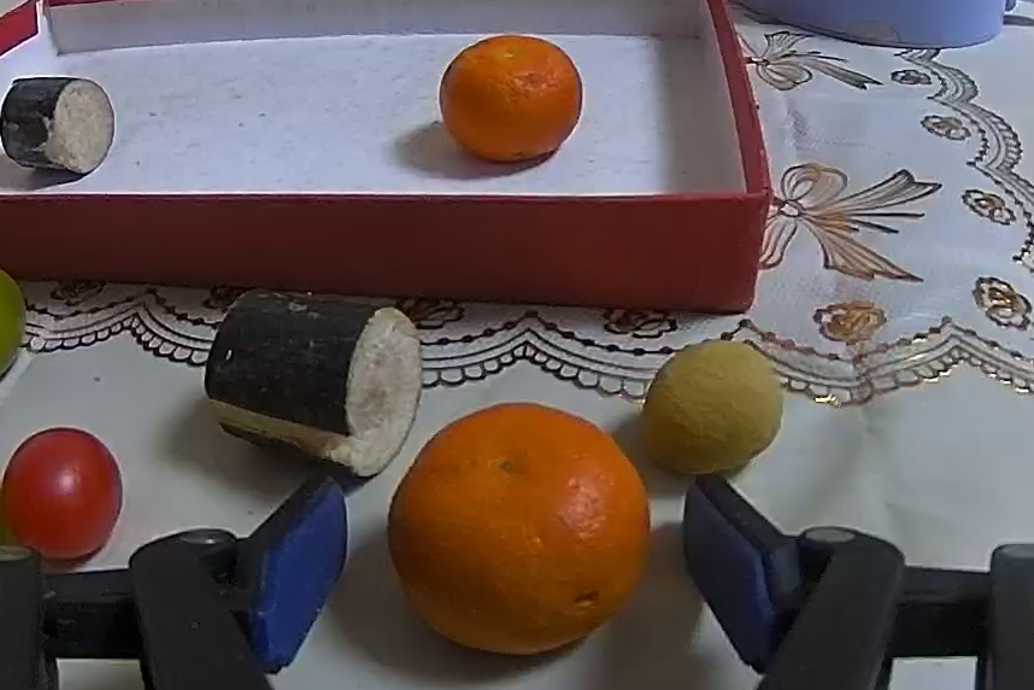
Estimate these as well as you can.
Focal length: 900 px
Going left to right through the image, is the small yellow fruit near [715, 402] the first of the large orange near [521, 515] and the small yellow fruit near [715, 402] you would count?
Answer:
no
To guide a person at the camera from the large orange near [521, 515] to the small yellow fruit near [715, 402], do I say go right or left?
Answer:
right
In a y-up frame laid over the photo, is the y component of the offset vector from the small yellow fruit near [715, 402] toward the large orange near [521, 515] negative or positive?
Answer:
negative
